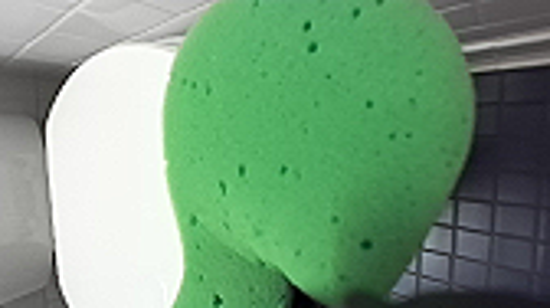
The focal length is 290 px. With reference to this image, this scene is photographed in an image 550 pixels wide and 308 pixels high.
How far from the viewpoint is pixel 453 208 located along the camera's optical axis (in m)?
0.476

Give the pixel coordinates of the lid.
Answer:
(106,178)

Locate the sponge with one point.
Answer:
(319, 155)

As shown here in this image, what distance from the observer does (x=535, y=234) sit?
1.358 feet

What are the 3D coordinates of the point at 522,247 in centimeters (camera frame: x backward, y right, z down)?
(-42.4, 38.2, 13.6)

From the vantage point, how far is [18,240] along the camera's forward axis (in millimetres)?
478

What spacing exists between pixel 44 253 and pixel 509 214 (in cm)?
78.0

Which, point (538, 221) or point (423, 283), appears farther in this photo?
point (423, 283)

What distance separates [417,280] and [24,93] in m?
0.883

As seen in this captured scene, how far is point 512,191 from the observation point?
1.400ft

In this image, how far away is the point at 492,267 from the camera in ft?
1.467

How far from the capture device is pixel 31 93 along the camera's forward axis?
0.625 metres

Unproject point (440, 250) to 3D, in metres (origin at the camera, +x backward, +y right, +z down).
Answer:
(-0.494, 0.301, 0.163)

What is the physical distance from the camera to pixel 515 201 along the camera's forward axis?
42.5 centimetres

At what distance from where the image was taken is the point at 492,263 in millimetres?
447

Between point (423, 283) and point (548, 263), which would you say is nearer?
point (548, 263)

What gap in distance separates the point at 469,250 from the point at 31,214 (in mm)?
740

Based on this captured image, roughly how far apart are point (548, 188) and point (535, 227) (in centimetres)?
6.0
